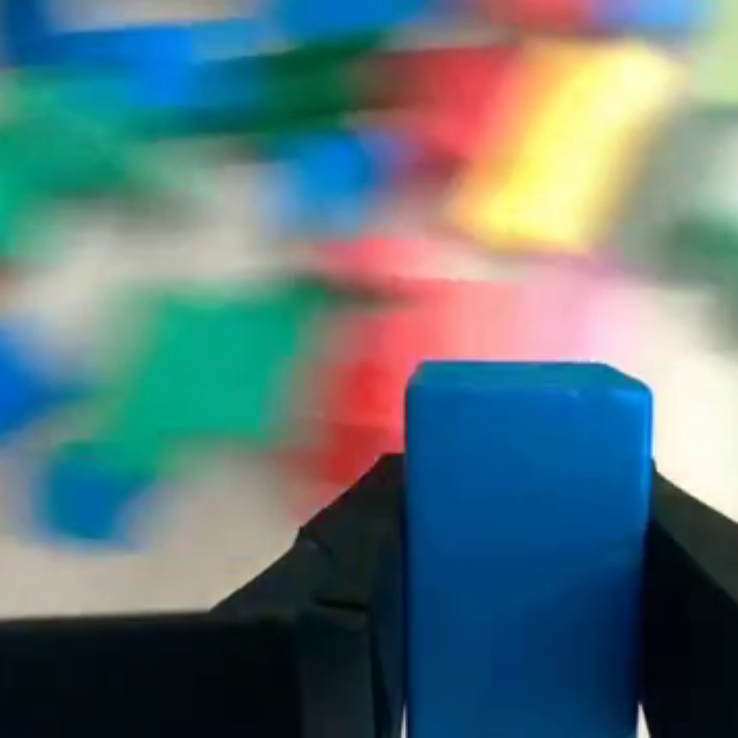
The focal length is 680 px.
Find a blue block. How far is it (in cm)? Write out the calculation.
Pixel: (529, 433)
Edge pixels: (408, 549), (643, 549)
Size in pixels = 643 - 408 = 235 px
Physical size ≈ 2.7 cm
Distance from the camera = focal length · physical size / size in pixels = 680 · 2.7 / 235 = 7.8 cm
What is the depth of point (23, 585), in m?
0.22
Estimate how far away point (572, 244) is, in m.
0.28
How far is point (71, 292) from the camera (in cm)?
23.1
